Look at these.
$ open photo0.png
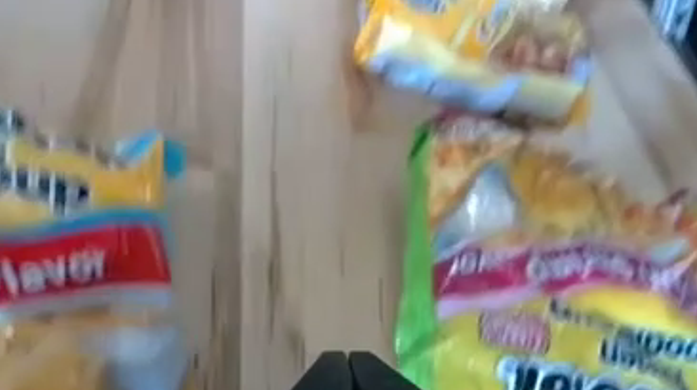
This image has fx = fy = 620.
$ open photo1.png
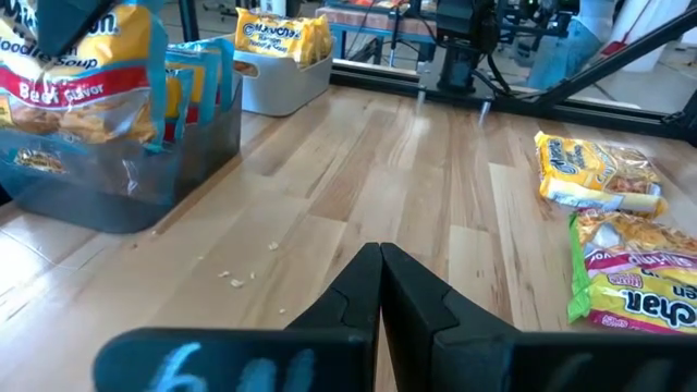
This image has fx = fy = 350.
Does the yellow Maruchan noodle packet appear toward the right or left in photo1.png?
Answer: right
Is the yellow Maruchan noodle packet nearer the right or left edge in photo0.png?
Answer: right
